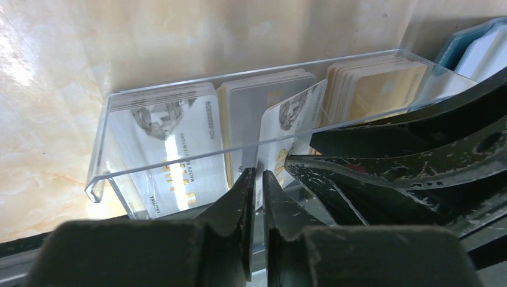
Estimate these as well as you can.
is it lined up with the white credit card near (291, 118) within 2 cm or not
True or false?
false

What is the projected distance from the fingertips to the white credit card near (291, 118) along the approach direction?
1.4 cm.

